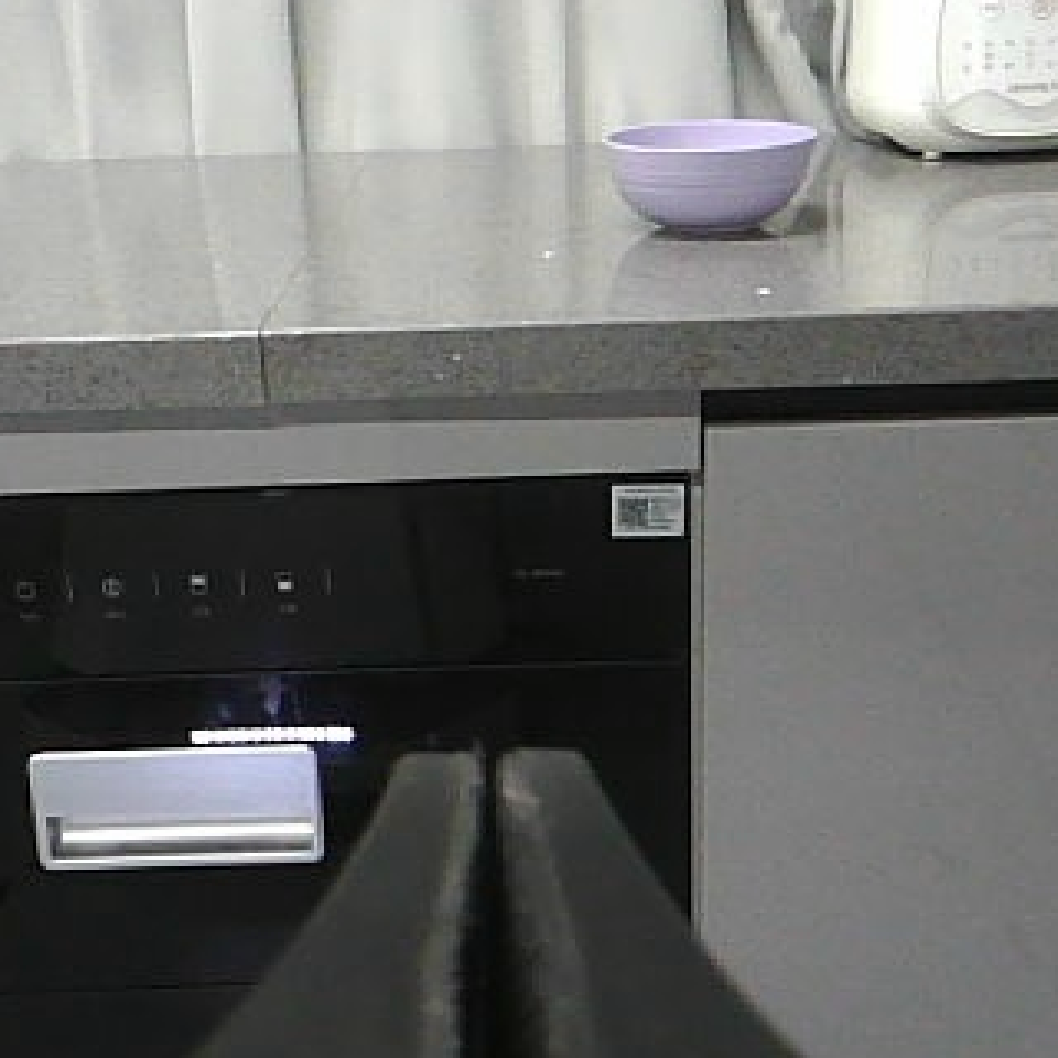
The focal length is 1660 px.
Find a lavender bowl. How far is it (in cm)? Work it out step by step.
Position in the image: (705, 176)
Opposite edges: (616, 176), (801, 176)
Apparent span = 801 - 616 = 185 px
Actual span ≈ 11.2 cm
Depth = focal length × actual span / apparent span = 1660 × 11.2 / 185 = 100.5 cm
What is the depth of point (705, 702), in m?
0.928
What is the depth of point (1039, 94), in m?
1.225
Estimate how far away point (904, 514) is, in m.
0.887
